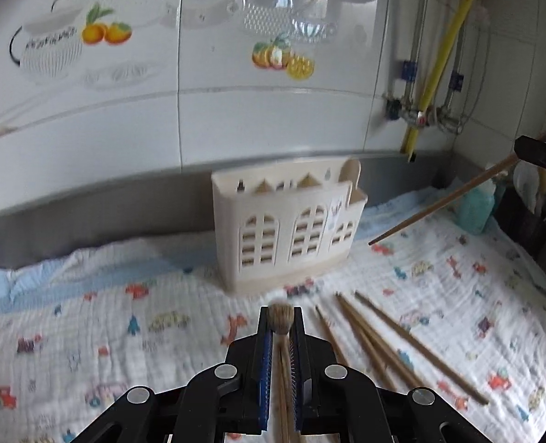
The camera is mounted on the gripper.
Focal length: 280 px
Depth comparison between the surface at <50, 351> and the surface at <203, 73>: which is farther? -> the surface at <203, 73>
Depth comparison between the surface at <201, 30> and the cloth-covered tabletop at <104, 361>: which is farther? -> the surface at <201, 30>
Depth comparison between the surface at <184, 243> and the cream utensil caddy at <286, 241>: which is farther? -> the surface at <184, 243>
